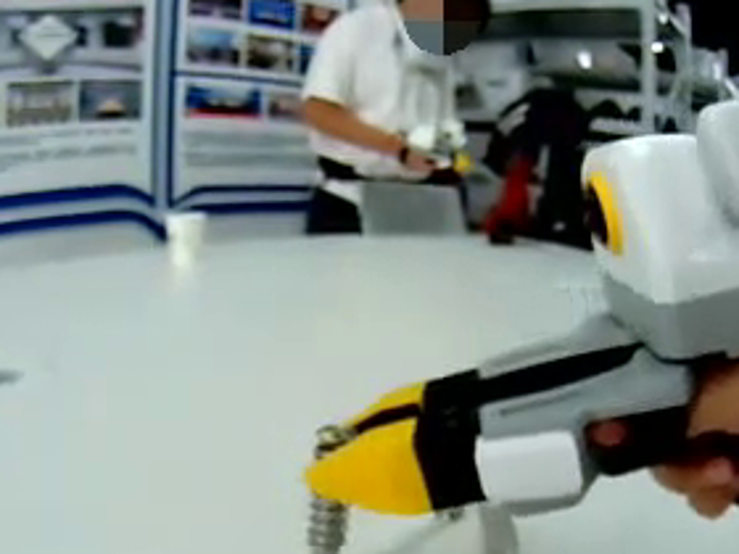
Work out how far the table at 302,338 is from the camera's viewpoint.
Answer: About 56.2 centimeters.
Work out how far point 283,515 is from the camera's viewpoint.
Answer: About 26.1 centimeters.
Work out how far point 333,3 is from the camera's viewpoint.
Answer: About 265.5 centimeters.
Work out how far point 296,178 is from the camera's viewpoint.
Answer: About 272.2 centimeters.
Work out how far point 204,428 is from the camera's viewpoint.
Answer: About 35.0 centimeters.
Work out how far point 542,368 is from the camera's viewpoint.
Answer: About 19.6 centimeters.
